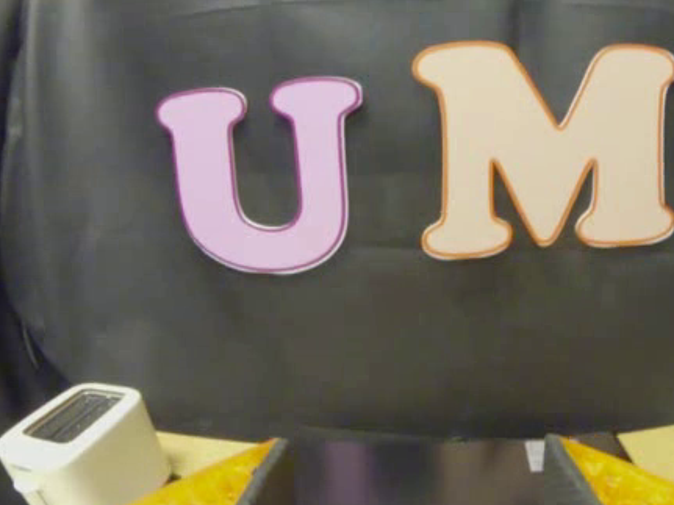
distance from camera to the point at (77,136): 743 mm
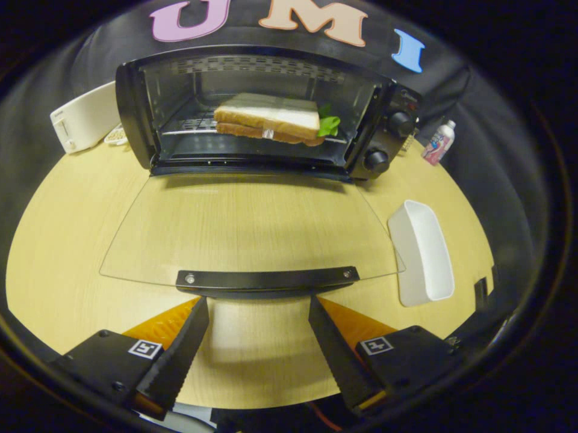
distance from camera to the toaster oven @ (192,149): 248 mm
